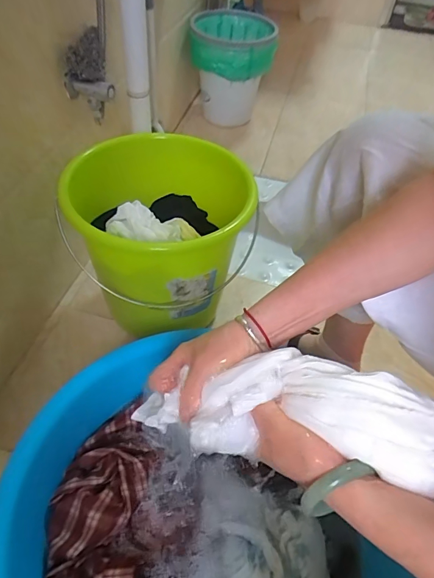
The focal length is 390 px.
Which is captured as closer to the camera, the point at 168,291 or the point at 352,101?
the point at 168,291

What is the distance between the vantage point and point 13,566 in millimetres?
432

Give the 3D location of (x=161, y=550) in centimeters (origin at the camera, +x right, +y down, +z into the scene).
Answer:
(-7.3, 34.2, 49.6)

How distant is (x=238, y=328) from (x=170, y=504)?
0.311 metres

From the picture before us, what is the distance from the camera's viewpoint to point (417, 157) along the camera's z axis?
392 millimetres

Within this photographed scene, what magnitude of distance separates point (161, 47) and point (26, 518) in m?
1.169

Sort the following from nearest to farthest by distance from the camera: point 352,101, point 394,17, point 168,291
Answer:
point 168,291 < point 352,101 < point 394,17

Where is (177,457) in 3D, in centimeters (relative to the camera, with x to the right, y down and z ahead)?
(-5.8, 24.4, 55.5)

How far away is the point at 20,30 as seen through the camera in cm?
56.2

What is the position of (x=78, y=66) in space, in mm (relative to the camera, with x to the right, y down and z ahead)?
(-232, -373, 668)

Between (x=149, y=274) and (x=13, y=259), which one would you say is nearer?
(x=149, y=274)

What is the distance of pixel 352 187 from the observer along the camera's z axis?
0.442 meters

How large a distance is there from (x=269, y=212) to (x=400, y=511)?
405 millimetres

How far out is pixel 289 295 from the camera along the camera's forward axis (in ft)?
1.255

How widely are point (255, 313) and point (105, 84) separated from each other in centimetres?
53.2

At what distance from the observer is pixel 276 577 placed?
1.591ft

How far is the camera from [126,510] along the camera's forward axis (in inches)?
19.29

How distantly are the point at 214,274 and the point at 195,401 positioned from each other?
12.70 inches

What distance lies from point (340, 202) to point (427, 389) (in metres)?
0.496

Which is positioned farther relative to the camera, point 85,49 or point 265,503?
point 85,49

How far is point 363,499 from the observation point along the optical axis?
283 millimetres

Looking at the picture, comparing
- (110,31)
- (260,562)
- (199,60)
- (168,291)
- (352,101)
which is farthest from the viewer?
(352,101)

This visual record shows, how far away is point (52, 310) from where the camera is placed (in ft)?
2.641
